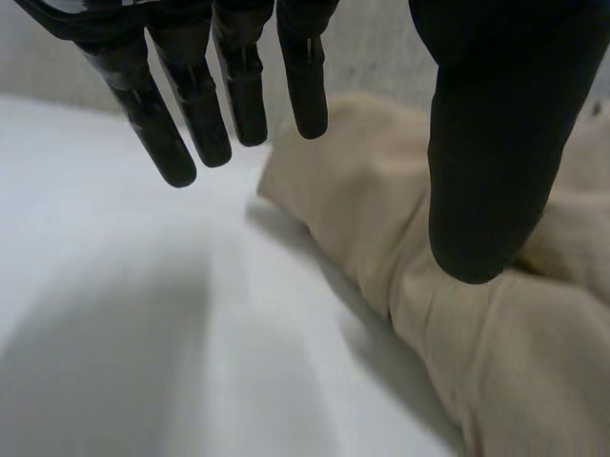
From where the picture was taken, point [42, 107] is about 54.8 cm away.
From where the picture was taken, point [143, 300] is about 31.5 cm away.
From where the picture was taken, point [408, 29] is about 63.7 cm away.
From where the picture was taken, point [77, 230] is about 35.0 cm away.
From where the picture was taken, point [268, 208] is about 49.3 cm away.
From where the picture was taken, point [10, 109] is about 50.6 cm away.
